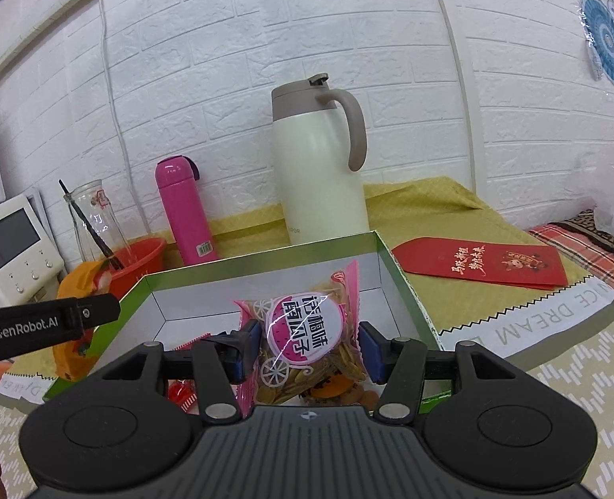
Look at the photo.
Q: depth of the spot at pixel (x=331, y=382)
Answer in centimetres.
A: The depth is 15.0 cm.
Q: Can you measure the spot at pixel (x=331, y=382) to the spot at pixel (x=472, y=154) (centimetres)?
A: Close to 54.4 cm.
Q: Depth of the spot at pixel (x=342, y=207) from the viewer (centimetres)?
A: Looks like 42.2 cm.
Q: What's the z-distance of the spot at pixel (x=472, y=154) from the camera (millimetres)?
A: It's roughly 504 mm from the lens.
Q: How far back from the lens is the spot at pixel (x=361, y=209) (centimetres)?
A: That's 44.5 cm.
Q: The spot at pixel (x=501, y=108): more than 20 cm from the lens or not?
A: Yes
